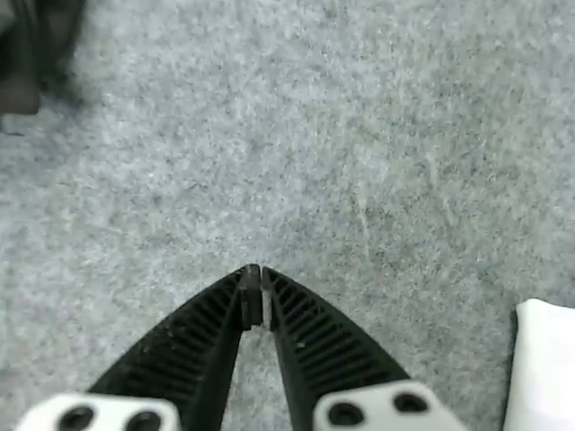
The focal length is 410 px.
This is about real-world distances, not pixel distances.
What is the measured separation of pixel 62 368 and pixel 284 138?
0.117 meters

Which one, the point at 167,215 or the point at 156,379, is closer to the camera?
the point at 156,379

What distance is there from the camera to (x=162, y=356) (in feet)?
0.290

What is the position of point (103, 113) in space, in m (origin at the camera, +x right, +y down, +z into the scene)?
(-0.063, -0.035, 0.150)

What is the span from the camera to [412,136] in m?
0.157

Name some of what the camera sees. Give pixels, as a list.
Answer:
- white shirt (543,367)

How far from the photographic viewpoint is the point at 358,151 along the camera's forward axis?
6.14 inches

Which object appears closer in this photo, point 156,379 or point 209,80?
point 156,379

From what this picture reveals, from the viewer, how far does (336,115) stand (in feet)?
0.510

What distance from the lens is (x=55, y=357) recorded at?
0.148 m

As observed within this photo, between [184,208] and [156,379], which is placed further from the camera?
[184,208]

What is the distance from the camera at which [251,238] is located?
15.3 centimetres

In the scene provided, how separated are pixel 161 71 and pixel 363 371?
0.406 ft

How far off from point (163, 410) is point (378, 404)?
3.8cm

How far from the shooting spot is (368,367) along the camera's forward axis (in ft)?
0.281

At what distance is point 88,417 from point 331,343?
0.050m

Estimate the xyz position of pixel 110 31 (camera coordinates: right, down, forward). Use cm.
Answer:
(-6.1, -6.5, 15.0)

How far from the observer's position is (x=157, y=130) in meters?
0.152
